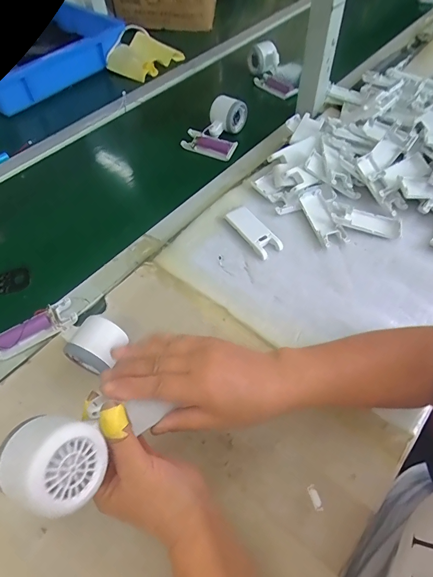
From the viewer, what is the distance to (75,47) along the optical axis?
2.712ft

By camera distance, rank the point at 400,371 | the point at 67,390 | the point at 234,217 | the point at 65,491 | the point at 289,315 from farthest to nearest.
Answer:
1. the point at 234,217
2. the point at 289,315
3. the point at 67,390
4. the point at 400,371
5. the point at 65,491

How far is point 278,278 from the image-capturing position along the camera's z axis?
0.49 m

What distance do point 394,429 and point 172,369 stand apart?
0.27 m

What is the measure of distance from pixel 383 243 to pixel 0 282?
56.1 cm

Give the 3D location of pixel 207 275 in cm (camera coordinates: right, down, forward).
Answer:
(-1.3, -1.9, 50.5)

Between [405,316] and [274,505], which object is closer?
[274,505]

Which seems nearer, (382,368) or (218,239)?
(382,368)

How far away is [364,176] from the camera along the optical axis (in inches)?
21.69

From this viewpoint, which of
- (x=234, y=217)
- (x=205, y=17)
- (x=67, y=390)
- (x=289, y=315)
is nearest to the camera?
(x=67, y=390)

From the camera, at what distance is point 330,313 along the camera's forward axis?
0.47 m

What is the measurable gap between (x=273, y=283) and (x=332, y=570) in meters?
0.31

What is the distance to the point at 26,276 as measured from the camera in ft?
1.71

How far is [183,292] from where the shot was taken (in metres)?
0.49

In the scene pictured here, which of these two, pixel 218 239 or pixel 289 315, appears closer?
pixel 289 315

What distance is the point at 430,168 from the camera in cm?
55.7

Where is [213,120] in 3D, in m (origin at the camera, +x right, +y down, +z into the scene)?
(-0.007, -0.329, 0.690)

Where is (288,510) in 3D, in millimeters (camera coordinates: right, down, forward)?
(71, 219, 348)

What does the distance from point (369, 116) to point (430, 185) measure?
16.9 cm

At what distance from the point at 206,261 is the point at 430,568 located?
394 millimetres

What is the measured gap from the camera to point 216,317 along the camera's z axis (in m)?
0.47

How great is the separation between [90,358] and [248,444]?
197 millimetres

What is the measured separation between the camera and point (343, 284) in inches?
19.17
